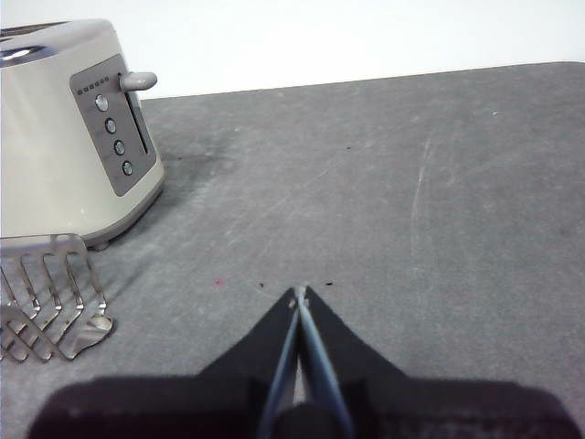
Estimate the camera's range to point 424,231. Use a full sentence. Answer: The distance from the camera to point 424,231 is 0.350 m.
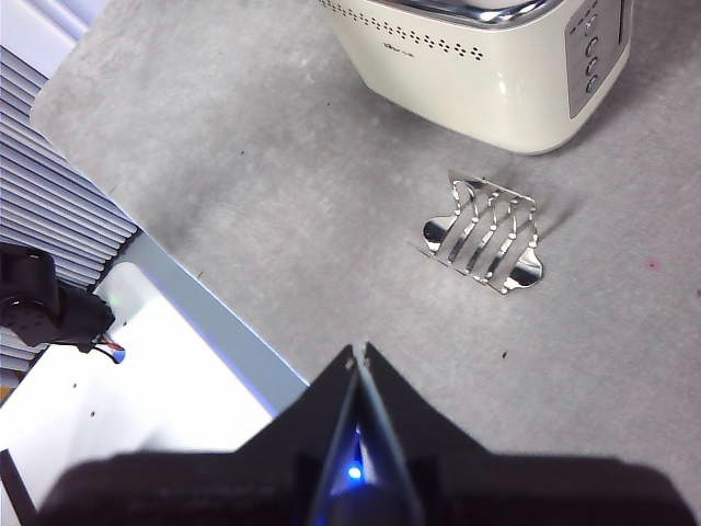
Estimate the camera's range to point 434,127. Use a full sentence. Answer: The distance from the camera to point 434,127 is 0.502 m.
